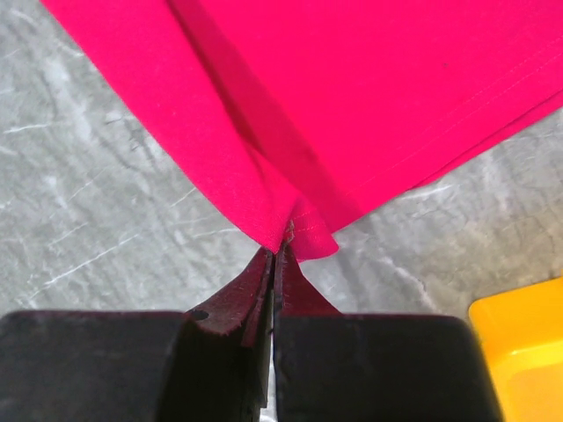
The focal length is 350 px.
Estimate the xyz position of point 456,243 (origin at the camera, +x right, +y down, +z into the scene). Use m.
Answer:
(0.095, 0.019, 0.195)

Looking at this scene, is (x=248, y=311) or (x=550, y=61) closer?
(x=248, y=311)

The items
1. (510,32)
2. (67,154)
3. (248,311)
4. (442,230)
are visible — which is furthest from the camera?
(67,154)

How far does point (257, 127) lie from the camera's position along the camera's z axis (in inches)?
7.44

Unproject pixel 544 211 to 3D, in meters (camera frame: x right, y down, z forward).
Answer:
(0.137, 0.001, 0.183)

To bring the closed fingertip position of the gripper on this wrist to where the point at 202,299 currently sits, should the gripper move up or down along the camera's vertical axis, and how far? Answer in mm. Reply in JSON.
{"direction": "down", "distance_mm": 42}

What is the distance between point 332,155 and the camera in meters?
0.189

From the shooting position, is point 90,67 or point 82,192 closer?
point 90,67

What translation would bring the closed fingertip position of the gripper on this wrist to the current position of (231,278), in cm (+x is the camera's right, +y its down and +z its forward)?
(-3.1, 2.6, 7.3)

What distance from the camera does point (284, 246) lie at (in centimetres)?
14.2

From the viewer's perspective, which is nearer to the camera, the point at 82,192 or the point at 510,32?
the point at 510,32

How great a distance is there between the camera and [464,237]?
7.60 inches

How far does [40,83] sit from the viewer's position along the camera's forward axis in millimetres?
203

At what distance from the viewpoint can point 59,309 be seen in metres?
0.251

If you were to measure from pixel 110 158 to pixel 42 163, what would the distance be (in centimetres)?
4.9

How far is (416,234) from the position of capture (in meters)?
0.196

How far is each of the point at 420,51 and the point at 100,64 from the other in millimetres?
166

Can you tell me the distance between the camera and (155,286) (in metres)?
0.233

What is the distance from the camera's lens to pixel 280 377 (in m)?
0.031

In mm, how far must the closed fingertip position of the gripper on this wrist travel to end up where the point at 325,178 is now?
62

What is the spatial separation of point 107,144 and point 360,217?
0.515 feet

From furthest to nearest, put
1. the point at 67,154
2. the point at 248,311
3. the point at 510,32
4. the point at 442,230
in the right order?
1. the point at 67,154
2. the point at 442,230
3. the point at 510,32
4. the point at 248,311

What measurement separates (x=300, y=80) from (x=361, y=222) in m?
0.085

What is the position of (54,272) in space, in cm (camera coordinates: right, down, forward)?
(-16.5, 4.5, 24.2)

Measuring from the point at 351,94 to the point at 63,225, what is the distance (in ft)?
0.664

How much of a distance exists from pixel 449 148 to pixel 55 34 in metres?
0.226

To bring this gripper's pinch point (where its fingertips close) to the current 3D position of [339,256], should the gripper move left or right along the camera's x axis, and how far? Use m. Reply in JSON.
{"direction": "right", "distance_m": 0.036}
